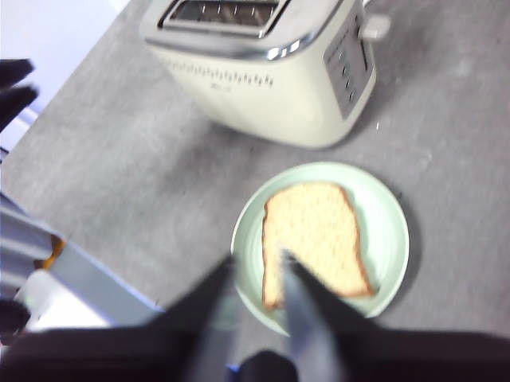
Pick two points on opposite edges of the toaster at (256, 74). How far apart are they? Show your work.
True span ≈ 25.9 cm
Edges: (171, 74), (375, 74)
Apparent span = 375 − 171 = 204 px
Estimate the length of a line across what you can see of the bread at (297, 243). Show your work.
True span ≈ 11.1 cm
Edges: (263, 249), (358, 235)
Apparent span = √((358 − 263)² + (249 − 235)²) = 96 px
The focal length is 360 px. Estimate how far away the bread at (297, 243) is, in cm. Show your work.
Distance = focal length × true span ÷ apparent span = 360 × 11.1 ÷ 96 = 41.6 cm
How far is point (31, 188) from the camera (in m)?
0.692
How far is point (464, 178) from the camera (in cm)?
39.4
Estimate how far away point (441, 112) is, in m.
0.438
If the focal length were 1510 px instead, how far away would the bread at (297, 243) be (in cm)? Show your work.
Distance = focal length × true span ÷ apparent span = 1510 × 11.1 ÷ 96 = 174.6 cm
